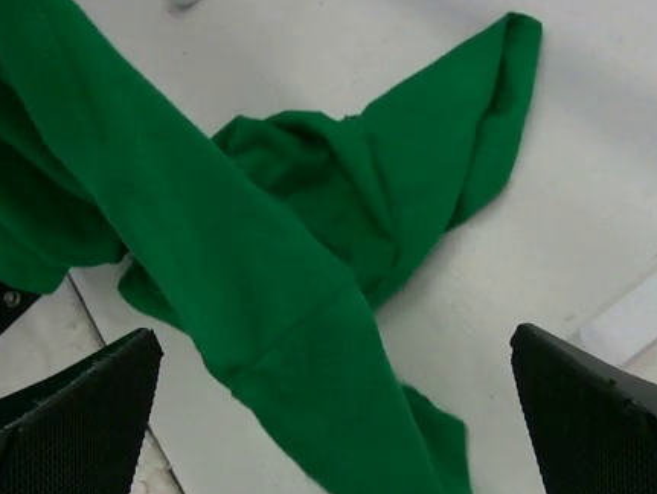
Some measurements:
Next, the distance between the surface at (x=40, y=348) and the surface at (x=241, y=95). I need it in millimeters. Roughly 272 millimeters.
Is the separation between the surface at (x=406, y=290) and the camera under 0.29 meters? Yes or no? no
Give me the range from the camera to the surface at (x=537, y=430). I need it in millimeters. It's 129 millimeters away.
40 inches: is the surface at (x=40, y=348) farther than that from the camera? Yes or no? no
